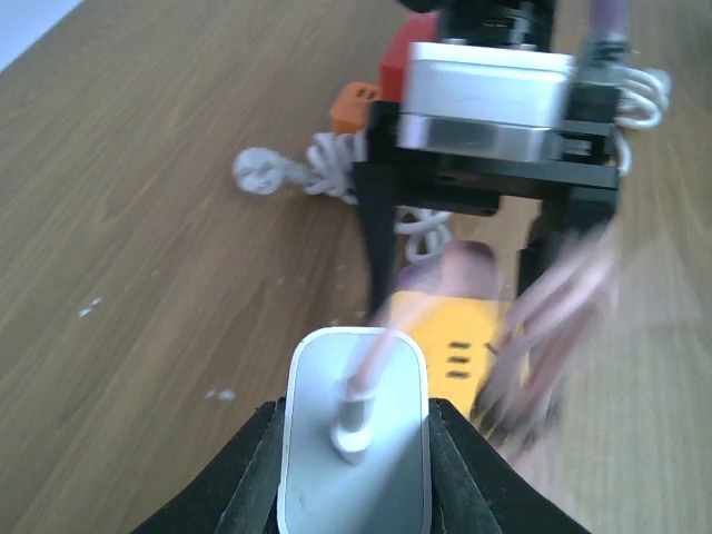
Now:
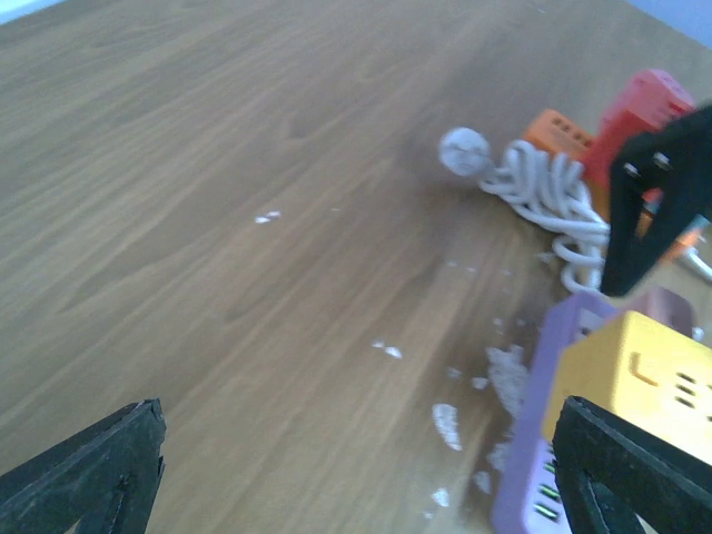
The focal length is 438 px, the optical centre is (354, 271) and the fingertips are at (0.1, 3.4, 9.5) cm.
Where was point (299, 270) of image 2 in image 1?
[126, 347]
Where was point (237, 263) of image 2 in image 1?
[64, 363]
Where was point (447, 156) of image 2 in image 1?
[245, 181]
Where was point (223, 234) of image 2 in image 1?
[48, 341]
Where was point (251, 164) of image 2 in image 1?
[70, 260]
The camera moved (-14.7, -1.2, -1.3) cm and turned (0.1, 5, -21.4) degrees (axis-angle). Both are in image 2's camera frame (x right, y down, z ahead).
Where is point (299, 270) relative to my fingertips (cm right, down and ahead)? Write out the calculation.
Match in image 1: (126, 347)
Lens distortion: small
With the camera's turn undone = (126, 347) rotated by (-0.1, -5, 21.4) degrees = (63, 251)
Shift in x = 63 − 299 = -236 px
Pixels from centre = 63 − 354 = -291 px
Depth = (focal length × move right − pixels from centre × move ahead) / shift = (438 × (-14.7) − (-291) × (-1.3)) / (-236) = (-6438.6 − 378.3) / (-236) = -6816.9 / (-236) = 28.9 cm
Right of the camera = (x − centre x) × depth / focal length = (299 − 354) × 28.9 / 438 = -3.6 cm
Down from the camera = (y − centre y) × depth / focal length = (270 − 271) × 28.9 / 438 = -0.1 cm
Offset = (right, down, depth) − fingertips = (-3.6, -0.1, 28.9) − (0.1, 3.4, 9.5) = (-3.7, -3.5, 19.4) cm
Between the fingers? no
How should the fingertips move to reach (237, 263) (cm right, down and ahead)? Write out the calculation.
Match in image 1: (64, 363)
Lens distortion: small
With the camera's turn undone = (64, 363) rotated by (-0.1, -5, 21.4) degrees = (-9, 243)
Shift in x = -9 − 237 = -246 px
Pixels from centre = -9 − 354 = -363 px
Depth = (focal length × move right − pixels from centre × move ahead) / shift = (438 × (-14.7) − (-363) × (-1.3)) / (-246) = (-6438.6 − 471.9) / (-246) = -6910.5 / (-246) = 28.1 cm
Right of the camera = (x − centre x) × depth / focal length = (237 − 354) × 28.1 / 438 = -7.5 cm
Down from the camera = (y − centre y) × depth / focal length = (263 − 271) × 28.1 / 438 = -0.5 cm
Offset = (right, down, depth) − fingertips = (-7.5, -0.5, 28.1) − (0.1, 3.4, 9.5) = (-7.6, -3.9, 18.6) cm
Between the fingers? no
